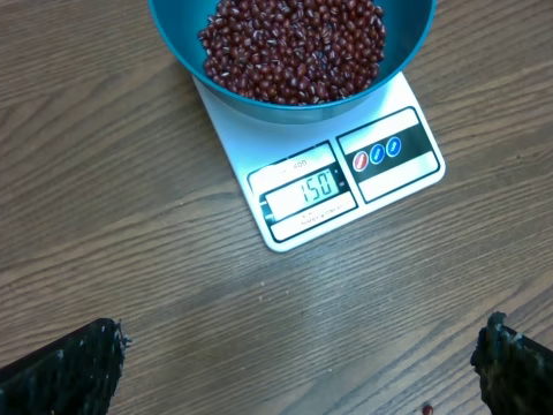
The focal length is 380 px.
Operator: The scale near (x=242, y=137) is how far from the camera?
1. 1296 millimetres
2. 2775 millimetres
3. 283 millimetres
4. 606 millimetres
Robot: 3.
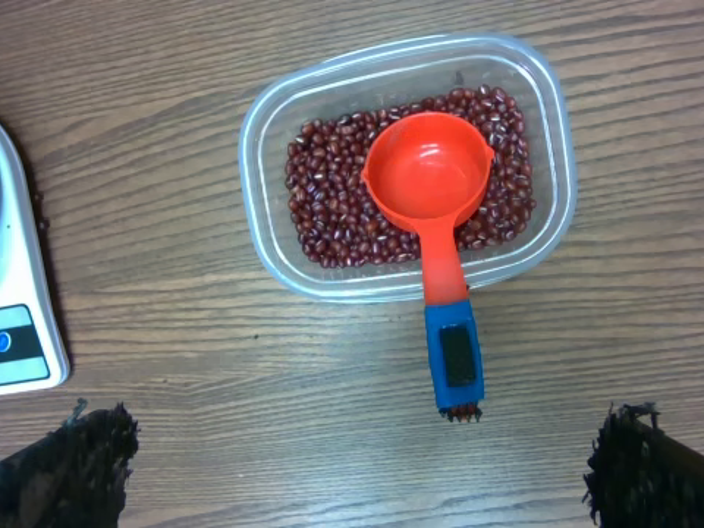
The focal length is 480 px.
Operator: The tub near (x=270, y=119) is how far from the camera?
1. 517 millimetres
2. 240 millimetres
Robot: 2.
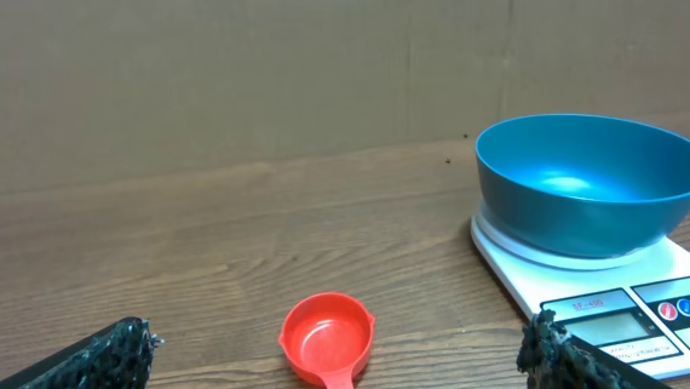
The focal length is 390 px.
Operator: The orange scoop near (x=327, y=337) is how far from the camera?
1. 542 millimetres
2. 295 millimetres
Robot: 2.
